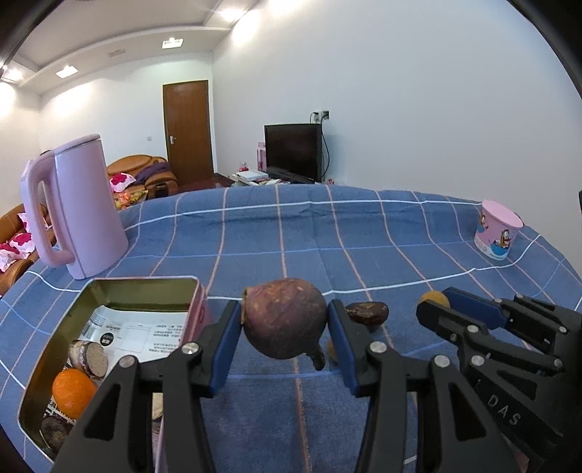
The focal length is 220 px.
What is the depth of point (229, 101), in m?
2.76
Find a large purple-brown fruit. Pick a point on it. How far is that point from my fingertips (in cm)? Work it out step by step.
Where the fingertips would meet: pixel (284, 306), depth ~ 13.1 cm
Large purple-brown fruit: pixel (283, 312), depth ~ 10.4 cm
Ahead = object depth - fingertip depth = 10.4 - 13.1 = -2.7 cm
Right of the fingertips ~ 0.0 cm
Down from the fingertips ~ -0.4 cm
Straight-line distance = sqrt(ahead**2 + right**2 + down**2) = sqrt((-2.7)**2 + 0.0**2 + (-0.4)**2) = 2.7 cm
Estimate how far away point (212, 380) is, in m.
0.06
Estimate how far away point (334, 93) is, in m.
1.28
